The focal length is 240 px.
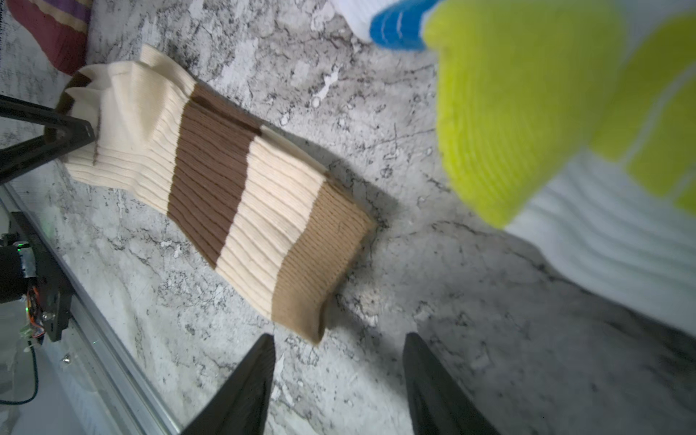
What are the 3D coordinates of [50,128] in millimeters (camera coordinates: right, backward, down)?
(-213, -179, -57)

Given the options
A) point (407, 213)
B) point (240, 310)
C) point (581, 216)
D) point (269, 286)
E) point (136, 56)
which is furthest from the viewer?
point (136, 56)

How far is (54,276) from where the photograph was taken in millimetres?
272

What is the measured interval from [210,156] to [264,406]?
12.4 cm

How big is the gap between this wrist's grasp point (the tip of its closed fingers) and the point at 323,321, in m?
0.024

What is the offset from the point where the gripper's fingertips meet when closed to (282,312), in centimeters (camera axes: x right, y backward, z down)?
(-2.9, -2.5, -0.4)

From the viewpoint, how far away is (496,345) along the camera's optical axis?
0.088 m

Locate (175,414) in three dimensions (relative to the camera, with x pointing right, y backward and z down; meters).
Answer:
(-0.122, -0.182, 0.141)

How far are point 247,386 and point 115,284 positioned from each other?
0.777ft

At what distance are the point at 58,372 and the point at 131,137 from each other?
0.311 m

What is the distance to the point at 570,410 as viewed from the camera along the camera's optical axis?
0.079 meters

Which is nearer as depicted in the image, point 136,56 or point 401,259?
point 401,259

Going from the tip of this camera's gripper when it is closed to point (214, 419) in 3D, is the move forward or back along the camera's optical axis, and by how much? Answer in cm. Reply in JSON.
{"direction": "back", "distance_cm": 3.8}

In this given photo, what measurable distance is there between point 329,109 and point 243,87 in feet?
0.203

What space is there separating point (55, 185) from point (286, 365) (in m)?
0.364

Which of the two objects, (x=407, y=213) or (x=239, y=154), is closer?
(x=407, y=213)

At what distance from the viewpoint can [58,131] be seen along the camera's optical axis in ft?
0.600

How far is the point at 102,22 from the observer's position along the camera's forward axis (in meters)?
0.227

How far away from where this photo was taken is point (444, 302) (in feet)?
0.315

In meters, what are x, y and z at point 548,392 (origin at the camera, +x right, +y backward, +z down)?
(0.071, -0.082, 0.057)

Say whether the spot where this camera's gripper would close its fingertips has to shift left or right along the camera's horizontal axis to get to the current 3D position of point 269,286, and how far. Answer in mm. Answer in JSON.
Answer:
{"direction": "left", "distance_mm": 36}

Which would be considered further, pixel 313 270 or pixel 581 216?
pixel 313 270

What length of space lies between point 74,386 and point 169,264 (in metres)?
0.235

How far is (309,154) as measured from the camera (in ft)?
0.406

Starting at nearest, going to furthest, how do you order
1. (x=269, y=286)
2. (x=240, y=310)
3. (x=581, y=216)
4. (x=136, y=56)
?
1. (x=581, y=216)
2. (x=269, y=286)
3. (x=240, y=310)
4. (x=136, y=56)

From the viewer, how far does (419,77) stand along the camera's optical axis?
99 mm

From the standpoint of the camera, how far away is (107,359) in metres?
0.232
